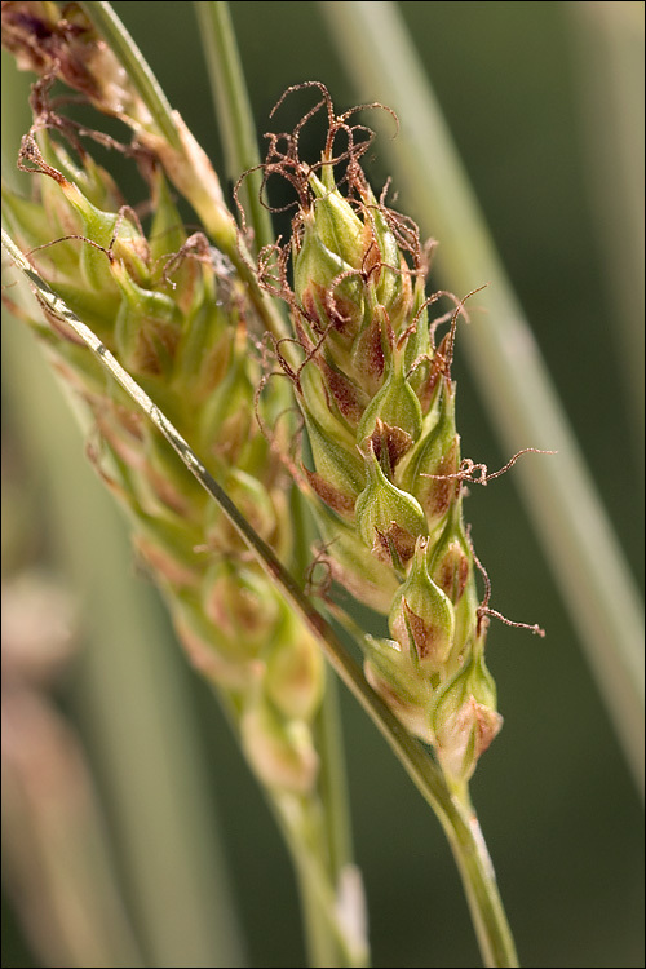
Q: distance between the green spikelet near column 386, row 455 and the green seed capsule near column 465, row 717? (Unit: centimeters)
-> 0.8 centimetres
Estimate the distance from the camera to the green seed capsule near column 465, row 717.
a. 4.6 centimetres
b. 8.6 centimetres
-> a.
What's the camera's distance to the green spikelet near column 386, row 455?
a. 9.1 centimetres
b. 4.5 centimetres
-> b.
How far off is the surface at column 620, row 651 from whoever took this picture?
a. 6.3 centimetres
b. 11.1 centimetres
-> a.
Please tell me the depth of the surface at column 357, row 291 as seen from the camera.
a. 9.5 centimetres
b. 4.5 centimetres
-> b.
